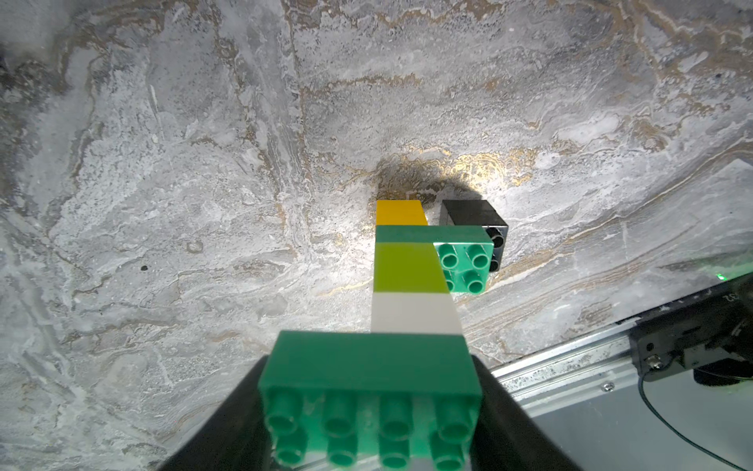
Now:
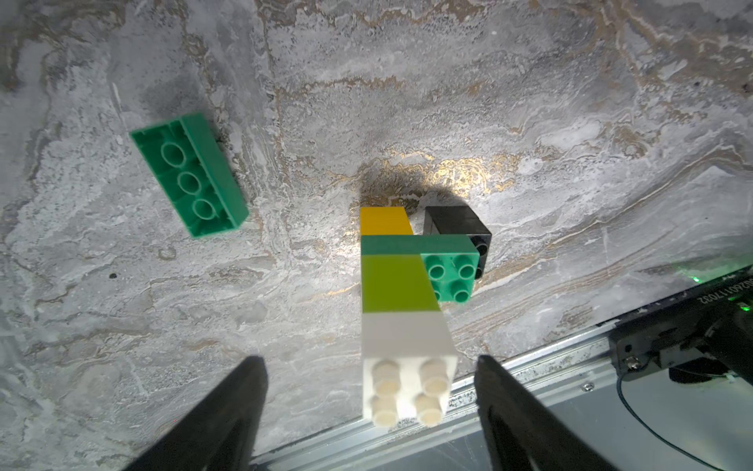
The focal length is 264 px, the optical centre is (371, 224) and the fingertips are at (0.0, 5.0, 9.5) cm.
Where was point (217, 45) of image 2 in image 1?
[247, 48]
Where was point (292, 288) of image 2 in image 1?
[312, 281]
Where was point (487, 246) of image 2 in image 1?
[503, 239]
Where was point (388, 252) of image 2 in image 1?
[402, 241]
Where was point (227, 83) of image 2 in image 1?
[255, 84]
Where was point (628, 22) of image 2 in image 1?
[646, 15]
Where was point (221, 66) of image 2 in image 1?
[250, 67]
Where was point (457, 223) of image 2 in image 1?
[473, 215]
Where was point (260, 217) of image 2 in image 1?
[283, 212]
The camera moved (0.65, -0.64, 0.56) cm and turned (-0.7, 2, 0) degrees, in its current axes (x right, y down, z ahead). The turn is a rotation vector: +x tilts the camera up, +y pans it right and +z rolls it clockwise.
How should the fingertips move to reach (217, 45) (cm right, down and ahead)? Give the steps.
In image 1: (247, 48)
Lens distortion: small
Without the rotation = (247, 48) rotated by (0.7, -2, 0) degrees = (234, 40)
Parallax in x = 234 - 217 = 17 px
Pixels from centre = 234 - 371 = -137 px
Depth = (focal length * move right - pixels from centre * move ahead) / parallax = (264 * 0.65 - (-137) * 0.56) / 17 = (171.6 - (-76.72)) / 17 = 248.32 / 17 = 14.6 cm
Right of the camera: about -8.5 cm
Down from the camera: about -9.2 cm
From the fingertips = (right, down, depth) - fingertips = (-8.5, -9.2, 14.6) - (0.0, 5.0, 9.5) = (-8.5, -14.2, 5.1) cm
Between the fingers? no
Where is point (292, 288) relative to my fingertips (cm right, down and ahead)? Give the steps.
In image 1: (312, 281)
Lens distortion: small
Without the rotation = (312, 281) rotated by (0.7, -2, 0) degrees = (302, 278)
Parallax in x = 302 - 292 = 10 px
Pixels from centre = 302 - 371 = -69 px
Depth = (focal length * move right - pixels from centre * move ahead) / parallax = (264 * 0.65 - (-69) * 0.56) / 10 = (171.6 - (-38.64)) / 10 = 210.24 / 10 = 21.0 cm
Right of the camera: about -6.3 cm
Down from the camera: about 4.8 cm
From the fingertips = (right, down, depth) - fingertips = (-6.3, 4.8, 21.0) - (0.0, 5.0, 9.5) = (-6.3, -0.2, 11.5) cm
Between the fingers? no
